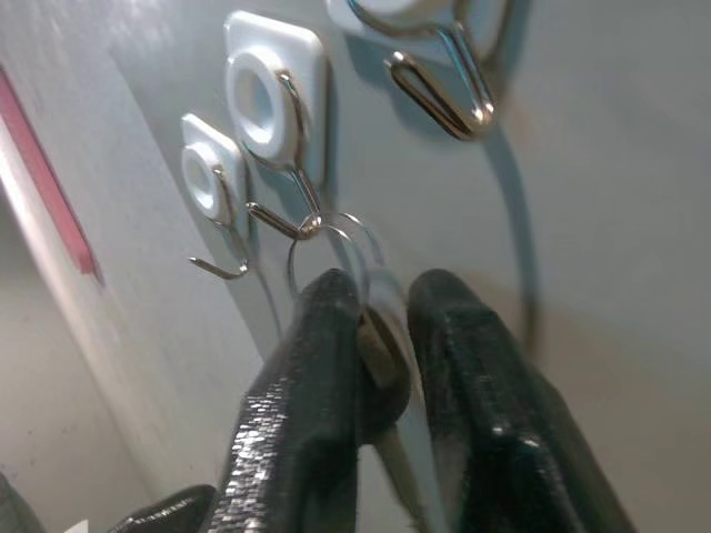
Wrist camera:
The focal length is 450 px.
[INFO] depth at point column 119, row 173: 296 millimetres
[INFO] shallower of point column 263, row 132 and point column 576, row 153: Point column 576, row 153
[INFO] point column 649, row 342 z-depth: 80 millimetres
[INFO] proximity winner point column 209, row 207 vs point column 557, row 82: Point column 557, row 82
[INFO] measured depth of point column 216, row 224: 200 millimetres
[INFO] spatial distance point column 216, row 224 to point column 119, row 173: 141 millimetres
